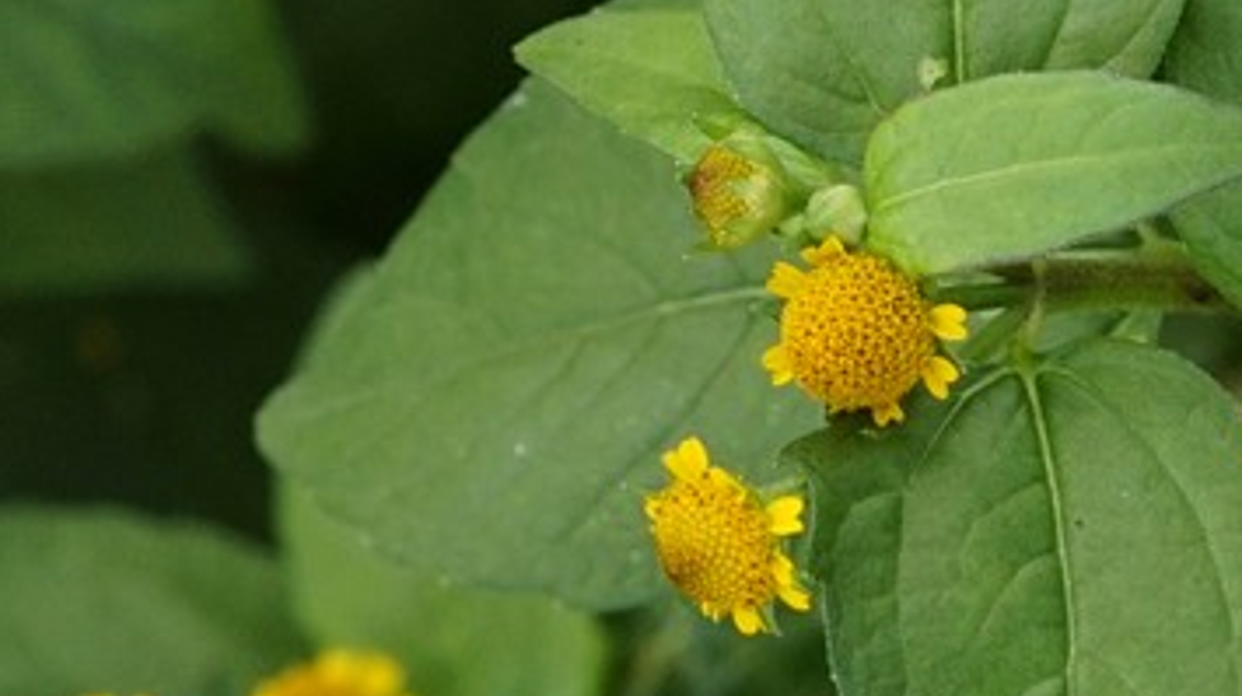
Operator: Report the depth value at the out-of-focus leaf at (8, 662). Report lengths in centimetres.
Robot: approx. 34.8 centimetres
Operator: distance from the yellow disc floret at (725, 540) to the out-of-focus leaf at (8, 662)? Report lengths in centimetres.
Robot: approx. 12.3 centimetres
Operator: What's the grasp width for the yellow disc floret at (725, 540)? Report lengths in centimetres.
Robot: approx. 1.0 centimetres
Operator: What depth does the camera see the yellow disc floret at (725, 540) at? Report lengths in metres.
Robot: approx. 0.240 metres
